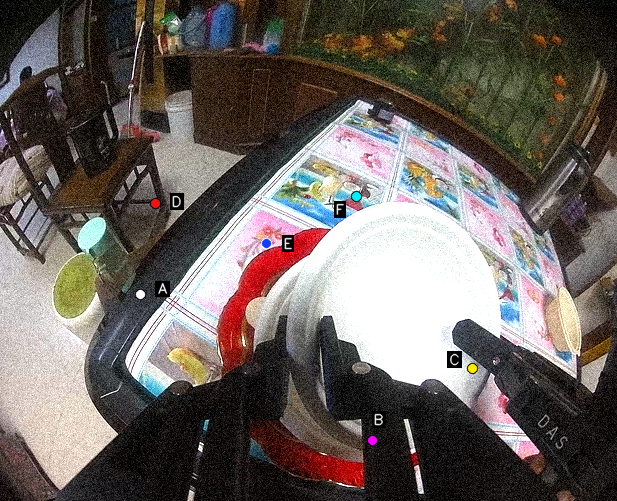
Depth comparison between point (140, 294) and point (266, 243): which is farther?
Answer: point (266, 243)
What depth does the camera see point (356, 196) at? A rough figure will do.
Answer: about 12 inches
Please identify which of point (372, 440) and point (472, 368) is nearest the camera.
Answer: point (372, 440)
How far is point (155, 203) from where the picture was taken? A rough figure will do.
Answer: about 40 inches
